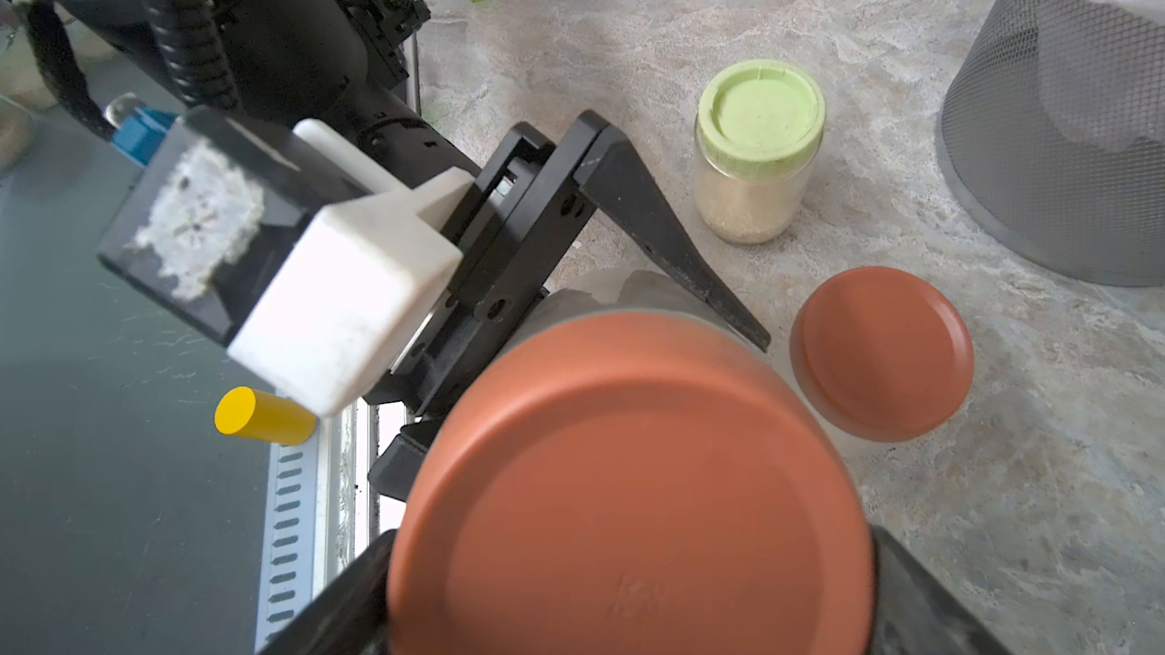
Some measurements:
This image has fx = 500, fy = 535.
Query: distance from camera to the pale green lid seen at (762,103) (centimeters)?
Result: 33.5 cm
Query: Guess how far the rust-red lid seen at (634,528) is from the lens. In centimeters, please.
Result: 8.0 cm
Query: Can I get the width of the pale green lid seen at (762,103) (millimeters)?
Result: 80 mm
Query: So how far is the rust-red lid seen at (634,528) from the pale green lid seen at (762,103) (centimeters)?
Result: 30.7 cm
